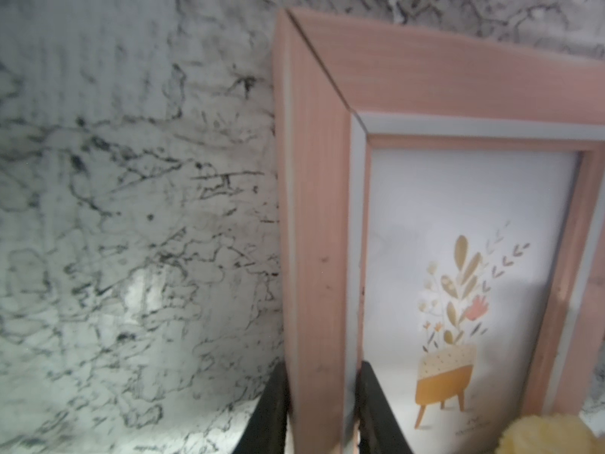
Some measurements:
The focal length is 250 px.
**Is point (149, 108) or point (188, 400) the nearer one?**
point (149, 108)

**How far is it from point (516, 137) over to point (169, 263) (mm)?**
106 millimeters

**please estimate depth for point (169, 263)
Give it in mm.**
75 millimeters

**Find out if point (603, 200) is farther than 40 millimeters from the camera
Write 1 for yes and 0 for no.**
1

**Not the pixel distance, the real one: how far is point (149, 108) from point (188, 400) (mm)?**
84 millimeters

**Quick one: depth of point (141, 426) (mm)?**
86 millimeters

**Tell me the distance between the camera and point (516, 137). Give it in mm.**
72 millimeters

**Does point (319, 310) sit beyond the 40 millimeters mark from the camera? Write 1 for yes and 0 for no.**
1

